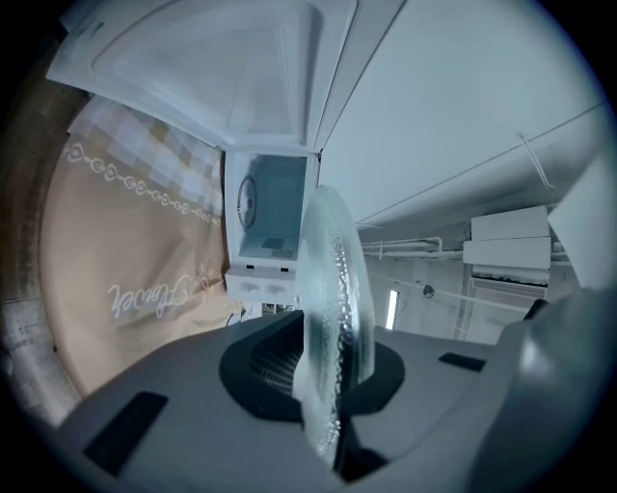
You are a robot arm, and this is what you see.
the spot at pixel [401, 168] further than 2000 mm from cam
[A] Yes
[B] No
Answer:
[B]
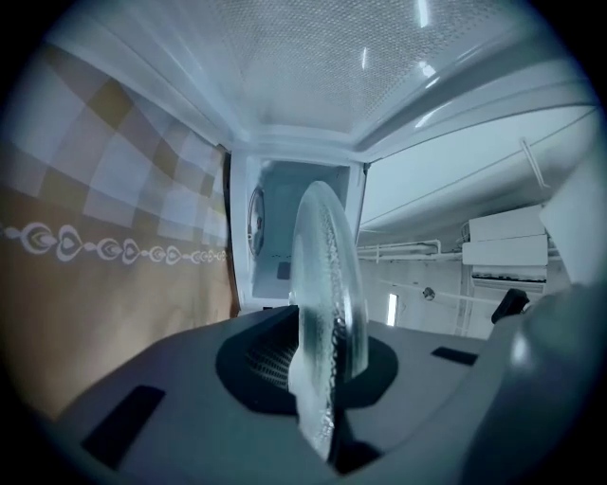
the spot at pixel [290, 228] further than 350 mm from cam
[A] Yes
[B] No
Answer:
[A]
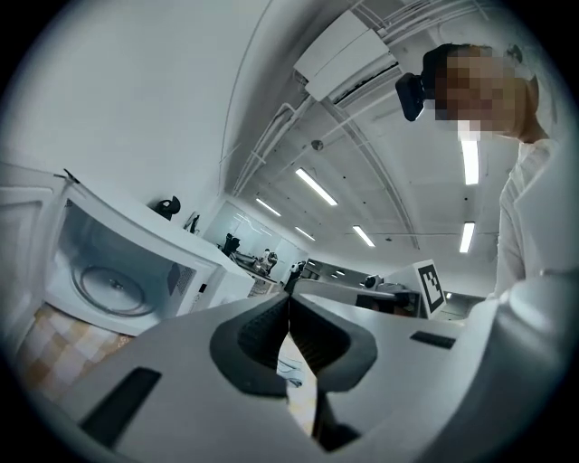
the spot at pixel [410, 247] further than 2000 mm from cam
[A] No
[B] Yes
Answer:
[B]
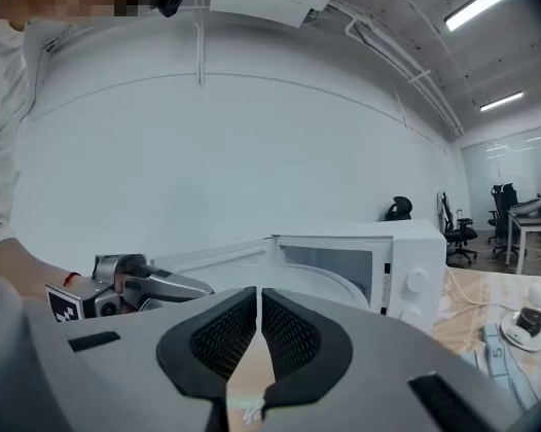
the spot at pixel [393, 174] further than 3000 mm from cam
[A] Yes
[B] No
Answer:
[B]
